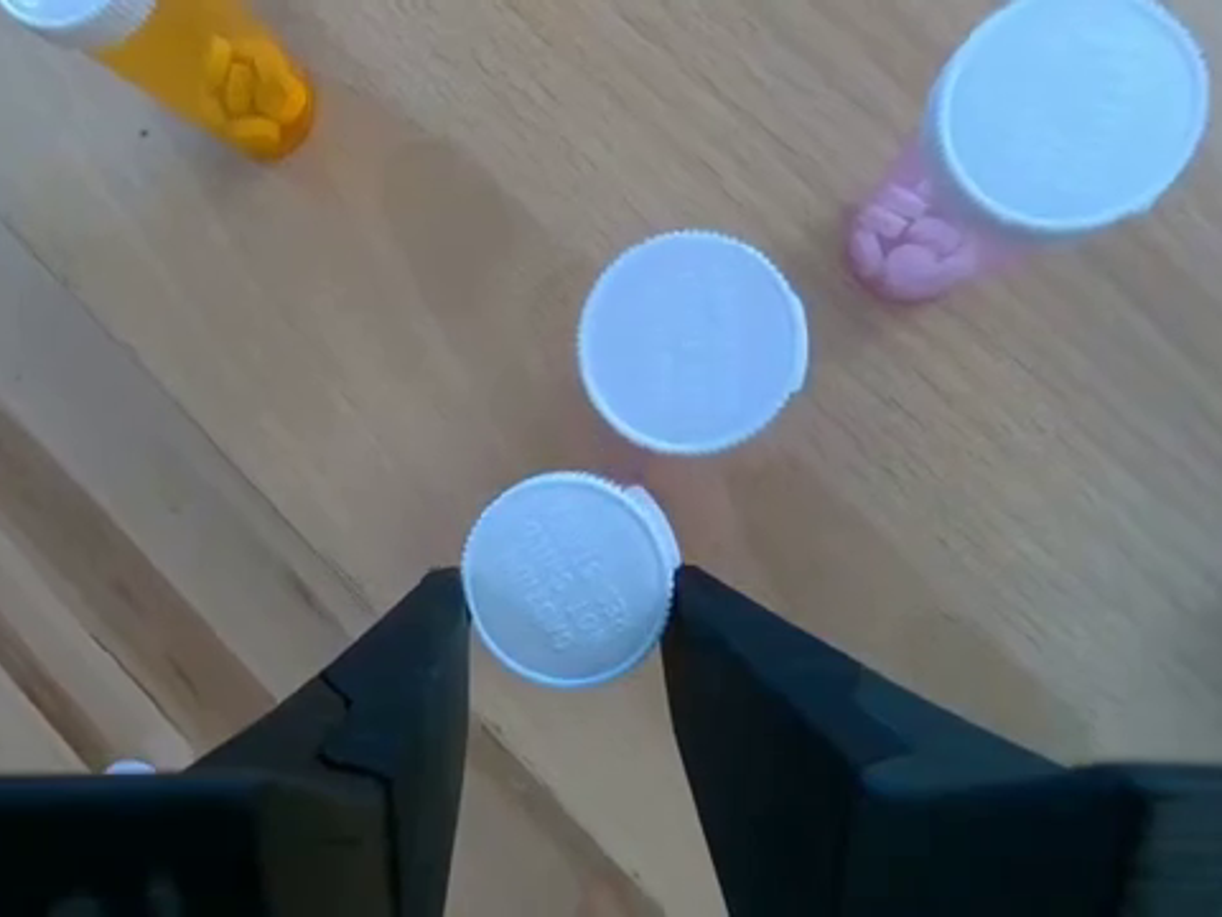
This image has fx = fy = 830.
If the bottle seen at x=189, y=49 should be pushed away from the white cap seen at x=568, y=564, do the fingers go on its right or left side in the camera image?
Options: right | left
right
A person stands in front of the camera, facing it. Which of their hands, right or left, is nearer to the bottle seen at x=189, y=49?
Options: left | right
right
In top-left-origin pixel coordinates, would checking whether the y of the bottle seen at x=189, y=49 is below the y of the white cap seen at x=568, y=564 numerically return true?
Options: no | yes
yes
